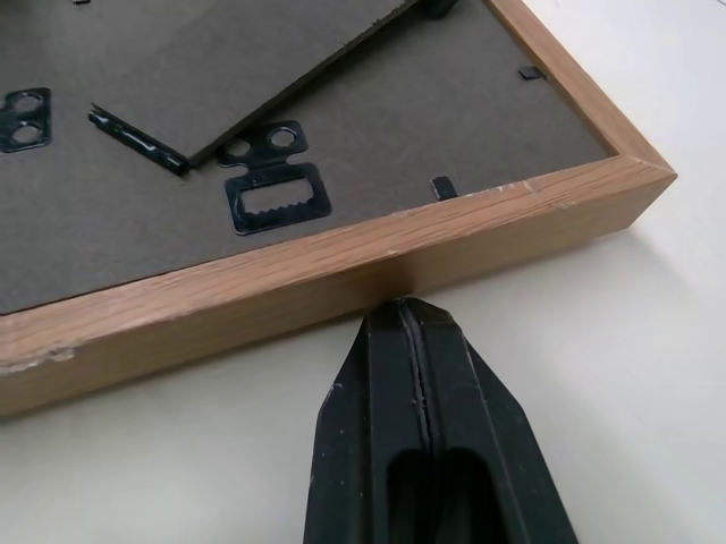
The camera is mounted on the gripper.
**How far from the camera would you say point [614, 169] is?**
3.9 inches

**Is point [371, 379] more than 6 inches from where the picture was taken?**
no

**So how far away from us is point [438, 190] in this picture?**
3.9 inches

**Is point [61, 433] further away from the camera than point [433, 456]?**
yes

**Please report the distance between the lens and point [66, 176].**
3.8 inches

